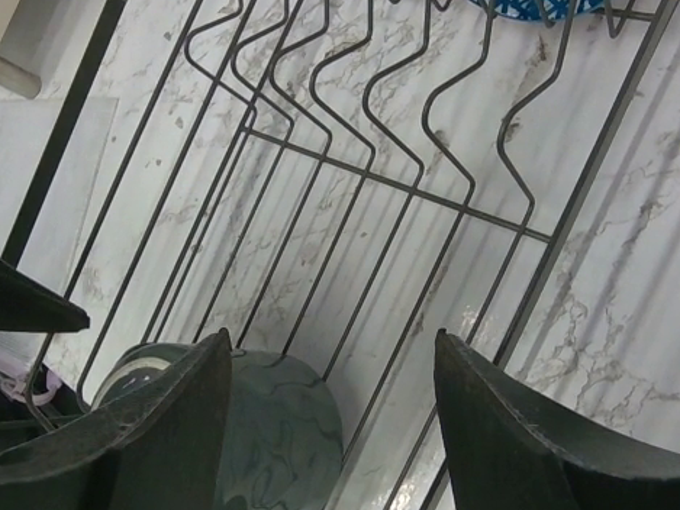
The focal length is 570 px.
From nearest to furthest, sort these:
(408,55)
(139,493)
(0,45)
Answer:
(139,493)
(408,55)
(0,45)

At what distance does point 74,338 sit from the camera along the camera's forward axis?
1.422 ft

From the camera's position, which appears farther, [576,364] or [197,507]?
[576,364]

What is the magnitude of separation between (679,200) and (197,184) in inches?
11.61

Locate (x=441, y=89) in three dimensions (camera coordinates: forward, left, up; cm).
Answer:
(31.6, -5.6, 9.2)

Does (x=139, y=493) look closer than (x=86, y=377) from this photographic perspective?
Yes

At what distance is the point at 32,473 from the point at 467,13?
1.064ft

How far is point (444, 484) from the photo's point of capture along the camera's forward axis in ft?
0.886

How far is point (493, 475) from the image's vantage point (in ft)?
0.306

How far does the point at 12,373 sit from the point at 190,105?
0.857 ft

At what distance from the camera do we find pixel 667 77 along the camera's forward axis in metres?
0.262

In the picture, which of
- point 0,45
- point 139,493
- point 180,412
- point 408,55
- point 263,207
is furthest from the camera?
point 0,45

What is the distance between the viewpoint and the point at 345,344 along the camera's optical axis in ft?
1.031

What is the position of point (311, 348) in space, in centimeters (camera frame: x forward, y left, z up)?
(32.5, 1.7, -5.4)

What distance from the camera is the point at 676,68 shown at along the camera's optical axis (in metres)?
0.261

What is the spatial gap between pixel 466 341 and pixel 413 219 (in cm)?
7.3

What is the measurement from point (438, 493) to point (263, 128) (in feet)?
0.821

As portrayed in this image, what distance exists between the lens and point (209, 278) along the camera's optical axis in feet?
1.235

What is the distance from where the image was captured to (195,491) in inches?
4.32

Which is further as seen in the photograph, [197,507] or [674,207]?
[674,207]

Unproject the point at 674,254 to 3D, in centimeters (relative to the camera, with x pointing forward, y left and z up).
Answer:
(24.4, -14.5, 0.0)

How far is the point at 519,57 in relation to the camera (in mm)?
301

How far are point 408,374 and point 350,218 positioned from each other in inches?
3.81
